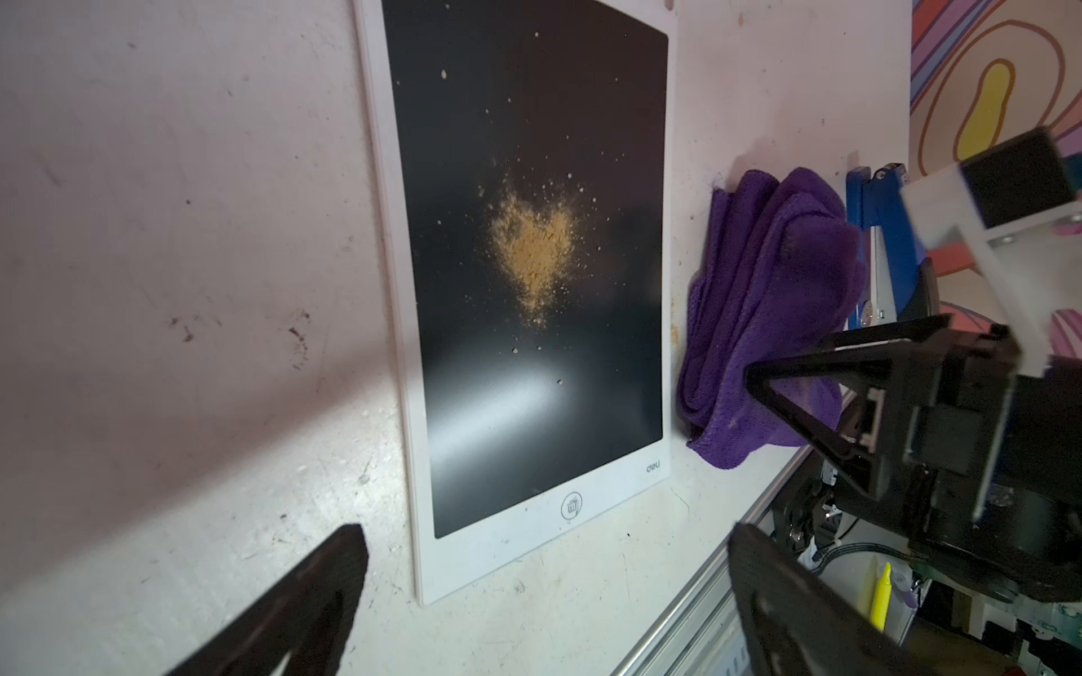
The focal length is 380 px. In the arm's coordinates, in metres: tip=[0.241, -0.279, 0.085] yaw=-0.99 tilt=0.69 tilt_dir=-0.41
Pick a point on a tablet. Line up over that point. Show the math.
Tablet: pixel (527, 409)
Spot straight below the gripper: (442, 449)
Gap right in the picture ~ 0.041 m
Gap up in the picture ~ 0.008 m
Picture right, in the arm's axes = (cos(yaw), sin(yaw)) = (cos(-0.99), sin(-0.99)) = (0.549, -0.836)
Picture up, in the arm's axes = (-sin(yaw), cos(yaw)) = (0.836, 0.549)
Move = gap right * picture right + gap up * picture up = 0.041 * (0.549, -0.836) + 0.008 * (0.836, 0.549) = (0.029, -0.030) m
Goal = tip + move = (0.241, -0.279) + (0.029, -0.030) = (0.270, -0.309) m
Distance to move = sqrt(0.029**2 + (-0.030)**2) = 0.042 m
Lined up already (within 0.02 m)? 0.042 >= 0.02, so no
